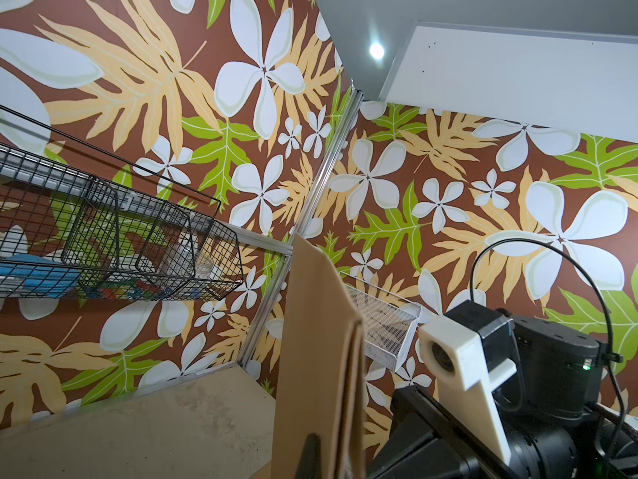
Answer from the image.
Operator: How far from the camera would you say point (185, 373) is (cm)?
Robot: 71.4 cm.
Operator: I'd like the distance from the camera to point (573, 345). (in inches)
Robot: The depth is 7.7 in.
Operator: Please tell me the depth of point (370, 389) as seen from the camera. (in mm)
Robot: Point (370, 389) sits about 717 mm away.
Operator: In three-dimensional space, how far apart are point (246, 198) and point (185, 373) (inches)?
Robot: About 18.1 in apart.
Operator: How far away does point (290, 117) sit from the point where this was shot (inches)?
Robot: Roughly 26.9 in.
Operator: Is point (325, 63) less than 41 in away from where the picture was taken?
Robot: Yes.
